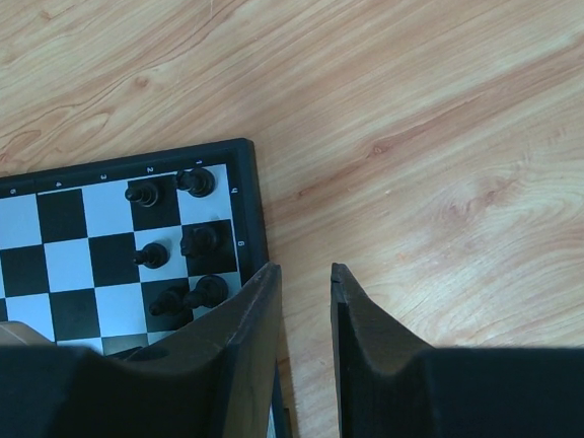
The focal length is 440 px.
how about point <84, 28>, is it farther than 6 inches from the camera
A) No B) Yes
=> B) Yes
What distance separates point <203, 15> from the camera?
A) 11 inches B) 2 inches C) 5 inches
=> A) 11 inches
Estimate depth: point <519, 58>.
A) 9 inches B) 7 inches
=> A) 9 inches
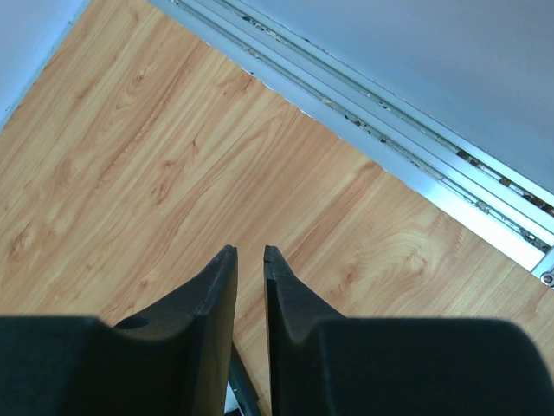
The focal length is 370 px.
how about point <12, 210>, is it farther than 7.9 inches from the camera
A) Yes B) No
=> A) Yes
What distance separates point <380, 248> from the camera?
A) 14 inches B) 23 inches C) 39 inches
=> A) 14 inches
Estimate depth: point <454, 174>.
A) 14 inches B) 8 inches
=> A) 14 inches
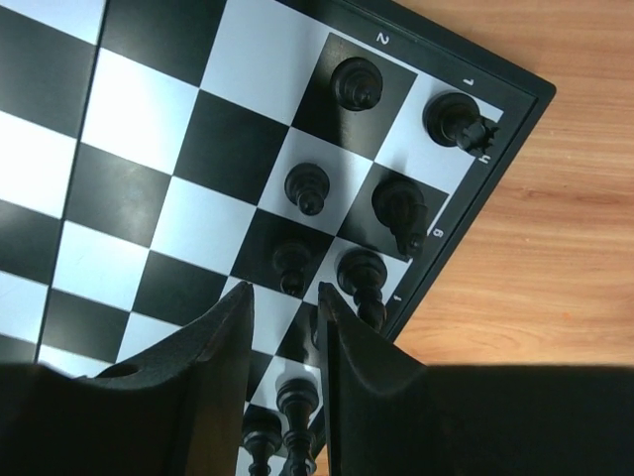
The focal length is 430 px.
how about point <52, 317>, is it farther than 2.8 inches from the camera
A) Yes B) No
=> A) Yes
What distance separates point <244, 339> from the camera?
A) 5 inches B) 3 inches
=> A) 5 inches
Estimate depth: point <537, 41>.
A) 4 inches B) 6 inches
=> B) 6 inches
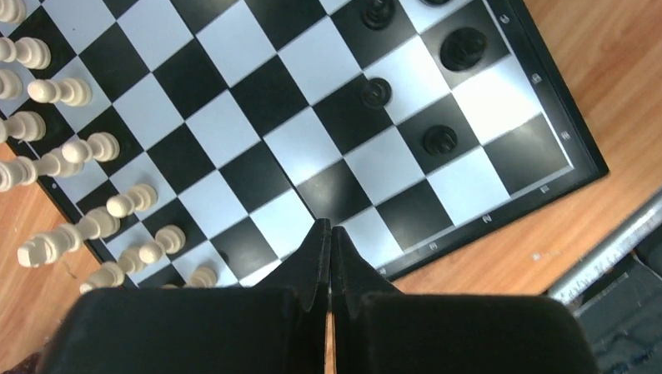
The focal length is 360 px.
how about point <87, 185>, is it farther than 20 inches from the camera
A) Yes B) No
=> B) No
What distance separates point <183, 134> from the camera?
A) 8 inches B) 4 inches
=> A) 8 inches
Estimate depth: point <213, 83>.
A) 14 inches B) 8 inches
=> B) 8 inches
